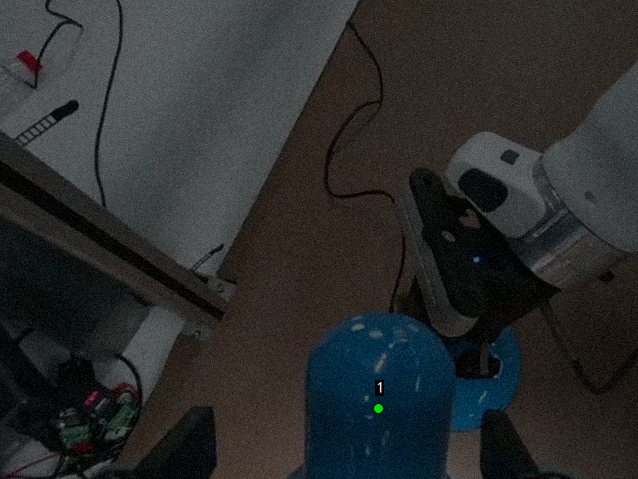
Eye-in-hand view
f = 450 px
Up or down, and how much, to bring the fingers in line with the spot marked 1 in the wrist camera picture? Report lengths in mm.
up: 11
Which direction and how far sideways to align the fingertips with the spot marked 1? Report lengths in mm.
right: 10
